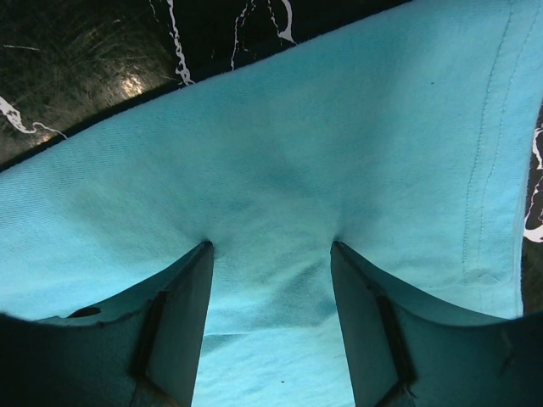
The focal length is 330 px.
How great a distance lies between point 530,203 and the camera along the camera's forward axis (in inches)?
5.83

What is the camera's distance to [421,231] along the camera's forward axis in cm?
14.7

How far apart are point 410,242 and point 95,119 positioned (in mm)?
135

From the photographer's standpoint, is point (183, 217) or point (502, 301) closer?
point (183, 217)

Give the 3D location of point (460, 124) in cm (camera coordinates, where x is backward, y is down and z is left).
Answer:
(-11.6, -2.9, -6.5)

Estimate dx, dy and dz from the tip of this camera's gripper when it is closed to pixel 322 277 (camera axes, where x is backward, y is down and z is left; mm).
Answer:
(-12, 15, -25)

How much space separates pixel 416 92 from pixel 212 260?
10.4cm

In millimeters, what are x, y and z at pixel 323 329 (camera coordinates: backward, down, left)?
(-190, 70, -28)

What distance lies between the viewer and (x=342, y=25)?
3.64 inches

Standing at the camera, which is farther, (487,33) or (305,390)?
(305,390)

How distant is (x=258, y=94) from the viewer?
0.338 ft

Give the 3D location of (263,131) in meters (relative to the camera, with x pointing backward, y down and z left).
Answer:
(-0.112, -0.026, 0.004)

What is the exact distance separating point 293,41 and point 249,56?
0.045ft

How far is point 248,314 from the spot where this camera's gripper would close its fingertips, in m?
0.044

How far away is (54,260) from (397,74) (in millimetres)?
147

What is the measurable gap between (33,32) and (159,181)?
5.5 centimetres

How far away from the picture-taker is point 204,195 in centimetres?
12.6

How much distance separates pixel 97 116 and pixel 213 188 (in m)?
0.045

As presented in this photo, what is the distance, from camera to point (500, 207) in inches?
5.63

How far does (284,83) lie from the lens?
0.102m

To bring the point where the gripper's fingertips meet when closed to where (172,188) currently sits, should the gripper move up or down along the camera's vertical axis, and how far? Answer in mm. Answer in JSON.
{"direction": "up", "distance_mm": 26}

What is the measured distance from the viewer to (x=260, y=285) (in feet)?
0.519

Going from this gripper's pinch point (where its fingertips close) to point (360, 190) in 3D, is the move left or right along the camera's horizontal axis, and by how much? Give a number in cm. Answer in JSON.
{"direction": "right", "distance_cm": 3.5}

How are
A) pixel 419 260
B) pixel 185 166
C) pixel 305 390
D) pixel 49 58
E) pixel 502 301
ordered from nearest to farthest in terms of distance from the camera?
pixel 49 58
pixel 185 166
pixel 419 260
pixel 502 301
pixel 305 390

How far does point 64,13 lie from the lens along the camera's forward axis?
0.088 meters

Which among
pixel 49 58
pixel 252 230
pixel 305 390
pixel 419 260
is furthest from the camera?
pixel 305 390
